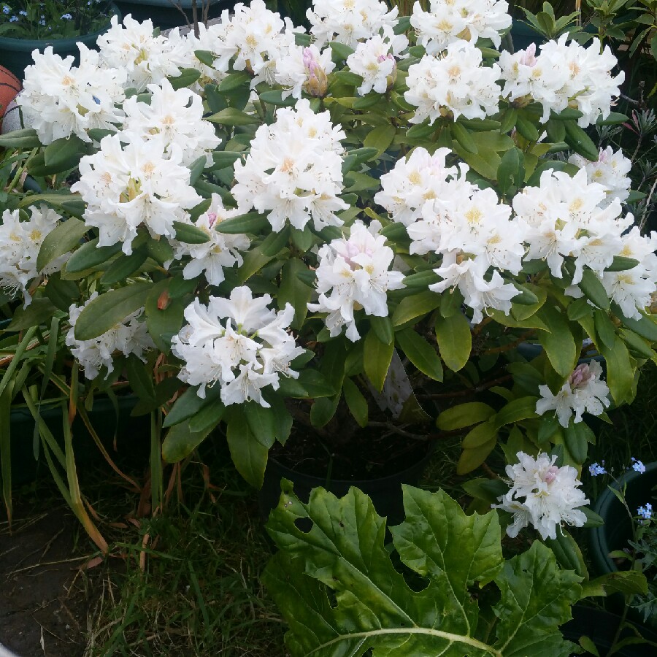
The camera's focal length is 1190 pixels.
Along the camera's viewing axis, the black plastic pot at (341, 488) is 180 centimeters out.
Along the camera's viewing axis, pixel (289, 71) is 166 centimeters out.
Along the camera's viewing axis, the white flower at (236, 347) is 140 centimeters out.
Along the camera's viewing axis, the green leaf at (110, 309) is 153 centimeters out.
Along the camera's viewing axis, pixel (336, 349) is 159 centimeters out.
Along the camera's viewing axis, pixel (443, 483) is 211 centimeters out.
